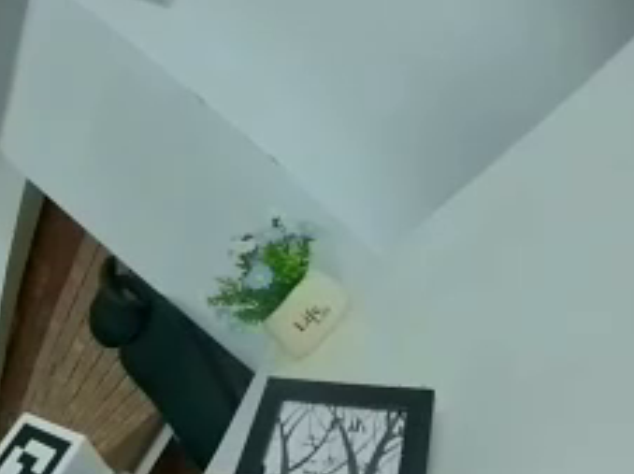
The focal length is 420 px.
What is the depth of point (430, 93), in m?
0.634
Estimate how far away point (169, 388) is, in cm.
108.5
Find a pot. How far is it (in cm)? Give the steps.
Position in the image: (295, 293)
Edges: (281, 346), (336, 282)
Apparent size = sqrt((336 - 281)**2 + (346 - 282)**2) = 84 px
Physical size ~ 11.5 cm
Distance = focal length * physical size / apparent size = 420 * 11.5 / 84 = 57.5 cm
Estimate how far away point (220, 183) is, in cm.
65.6
